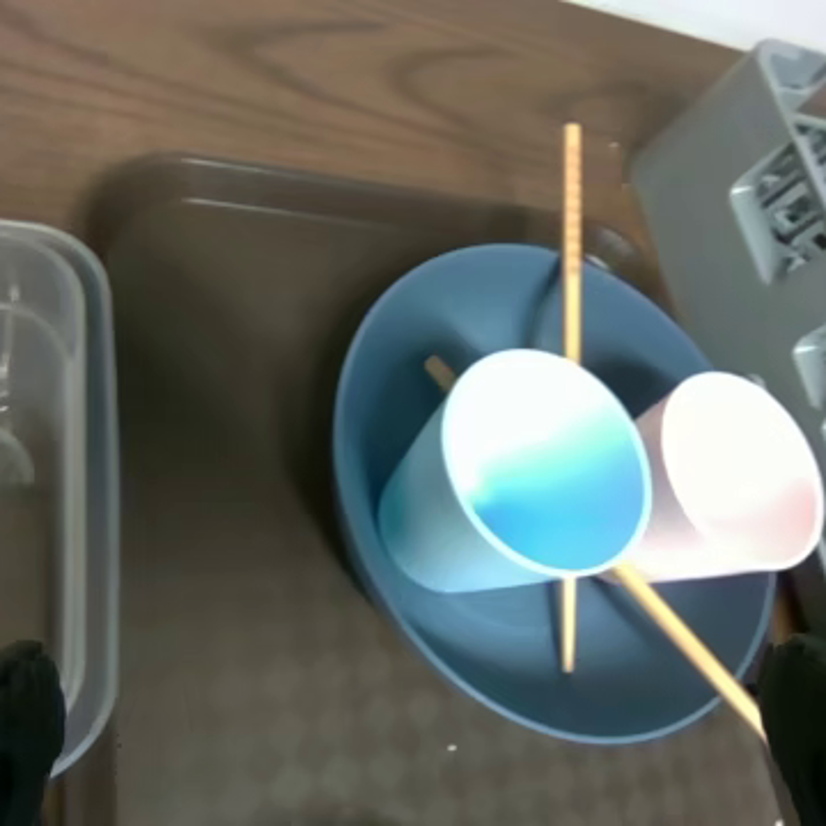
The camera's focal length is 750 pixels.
What move, in centimetres along the camera axes (x forward, y left, z up), would bring the gripper's fingertips exactly to the cup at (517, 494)?
(20.2, -4.5, 0.1)

